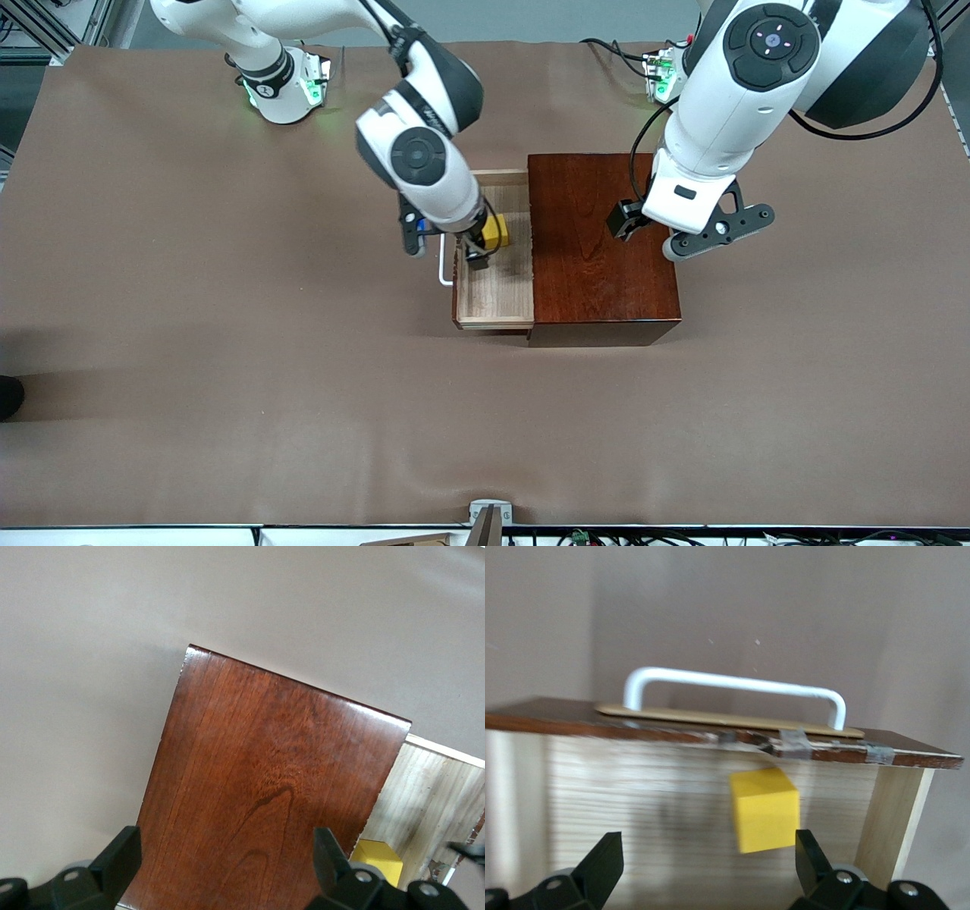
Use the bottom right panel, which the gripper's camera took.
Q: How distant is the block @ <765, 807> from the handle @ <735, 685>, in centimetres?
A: 9.3
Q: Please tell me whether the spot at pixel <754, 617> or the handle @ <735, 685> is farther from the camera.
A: spot at pixel <754, 617>
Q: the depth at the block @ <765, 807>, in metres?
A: 0.218
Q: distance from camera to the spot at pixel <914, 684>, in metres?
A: 0.396
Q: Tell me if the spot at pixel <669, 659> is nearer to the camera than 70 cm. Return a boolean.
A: True
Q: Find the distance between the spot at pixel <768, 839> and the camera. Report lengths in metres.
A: 0.226
